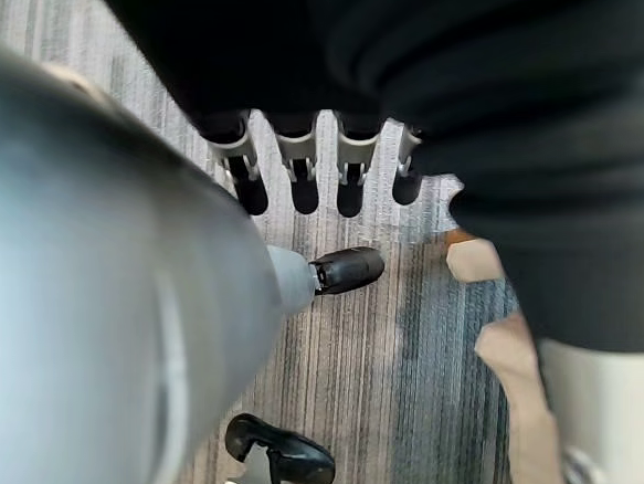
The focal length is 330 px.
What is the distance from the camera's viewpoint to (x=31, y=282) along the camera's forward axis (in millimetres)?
64

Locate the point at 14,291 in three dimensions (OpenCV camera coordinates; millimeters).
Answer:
(-56, 9, 61)

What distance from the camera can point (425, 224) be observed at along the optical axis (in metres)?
0.599

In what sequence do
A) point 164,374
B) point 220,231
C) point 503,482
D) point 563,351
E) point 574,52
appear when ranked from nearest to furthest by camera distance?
point 574,52 → point 563,351 → point 164,374 → point 220,231 → point 503,482

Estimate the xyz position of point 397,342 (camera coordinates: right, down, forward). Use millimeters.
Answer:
(137, 182, 606)

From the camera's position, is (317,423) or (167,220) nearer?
(167,220)

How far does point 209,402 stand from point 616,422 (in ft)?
0.350

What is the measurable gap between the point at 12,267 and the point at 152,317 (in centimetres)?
3.3

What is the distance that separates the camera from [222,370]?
11.7 cm

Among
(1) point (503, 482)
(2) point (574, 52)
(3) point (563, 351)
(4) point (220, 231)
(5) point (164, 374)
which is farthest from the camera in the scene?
(1) point (503, 482)

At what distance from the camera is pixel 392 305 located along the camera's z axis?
1.984ft

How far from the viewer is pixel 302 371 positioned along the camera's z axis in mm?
613

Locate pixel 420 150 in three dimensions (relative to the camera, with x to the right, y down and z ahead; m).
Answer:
(0.019, -0.018, 0.066)

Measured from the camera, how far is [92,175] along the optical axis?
0.079 meters

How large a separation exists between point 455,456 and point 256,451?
0.355m

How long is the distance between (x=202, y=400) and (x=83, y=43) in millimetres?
801

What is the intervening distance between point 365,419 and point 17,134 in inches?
25.94

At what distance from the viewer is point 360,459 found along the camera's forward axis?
61.1 cm

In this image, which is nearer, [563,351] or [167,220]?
[563,351]

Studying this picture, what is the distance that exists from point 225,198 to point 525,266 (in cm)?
11.2

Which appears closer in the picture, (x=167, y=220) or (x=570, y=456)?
(x=570, y=456)

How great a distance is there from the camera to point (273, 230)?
0.606 metres

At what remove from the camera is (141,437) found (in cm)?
8.2
